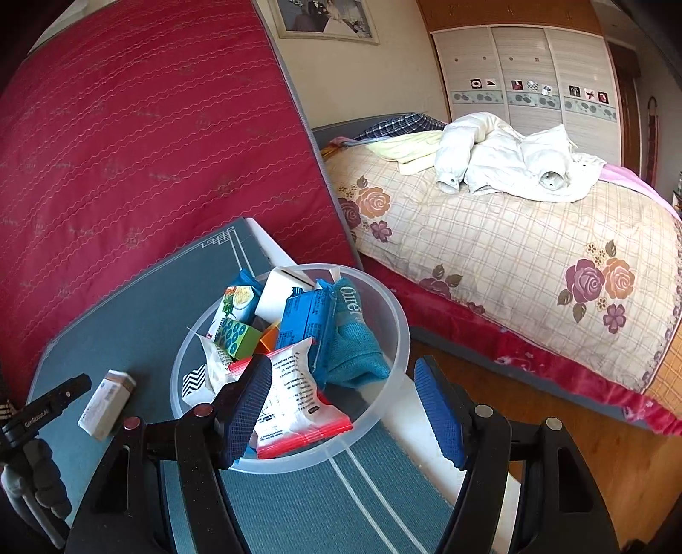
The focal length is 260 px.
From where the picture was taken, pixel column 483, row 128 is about 76 cm away.
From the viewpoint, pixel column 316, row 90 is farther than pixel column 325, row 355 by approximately 140 cm.
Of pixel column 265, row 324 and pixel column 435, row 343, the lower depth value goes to pixel column 265, row 324.
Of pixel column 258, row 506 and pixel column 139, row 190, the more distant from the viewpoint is pixel column 139, row 190.
